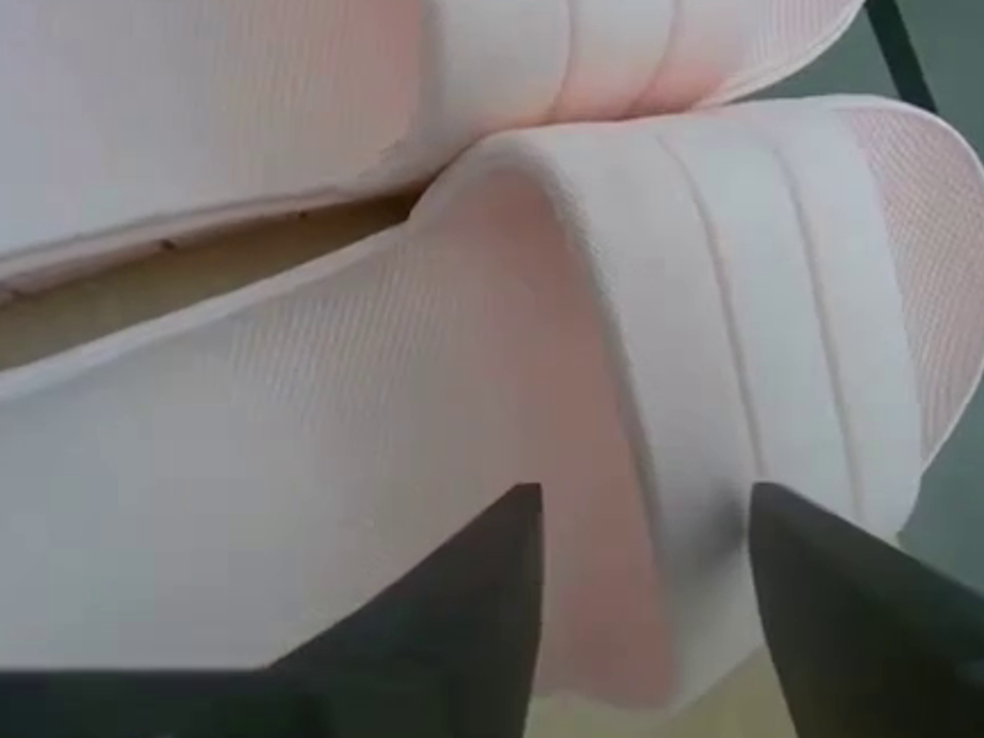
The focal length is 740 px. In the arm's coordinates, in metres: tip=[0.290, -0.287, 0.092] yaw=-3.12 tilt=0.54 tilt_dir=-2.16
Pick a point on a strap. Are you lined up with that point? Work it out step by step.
Strap: pixel (718, 356)
Spot straight below the gripper: (645, 504)
Offset right in the image ≈ 0.014 m
Offset up in the image ≈ 0.024 m
Image right, in the arm's axes = (cos(yaw), sin(yaw)) = (cos(-3.12), sin(-3.12)) = (-1.000, -0.022)
Image up, in the arm's axes = (-sin(yaw), cos(yaw)) = (0.022, -1.000)
Move = offset right * image right + offset up * image up = 0.014 * (-1.000, -0.022) + 0.024 * (0.022, -1.000) = (-0.013, -0.024) m
New position = tip + move = (0.290, -0.287) + (-0.013, -0.024) = (0.277, -0.311) m
Distance to move = sqrt((-0.013)^2 + (-0.024)^2) = 0.027 m
Lined up (within 0.02 m)? 0.027 >= 0.02, so no
